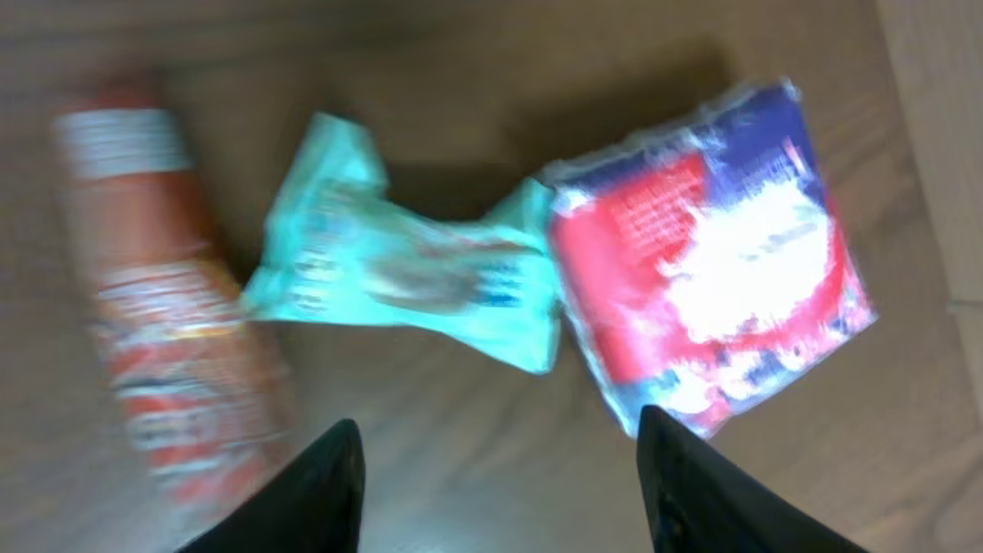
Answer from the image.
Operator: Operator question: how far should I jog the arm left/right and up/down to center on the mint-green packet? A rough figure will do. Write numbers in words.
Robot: left by forty millimetres, up by two millimetres
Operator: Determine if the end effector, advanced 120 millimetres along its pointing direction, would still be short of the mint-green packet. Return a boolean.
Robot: false
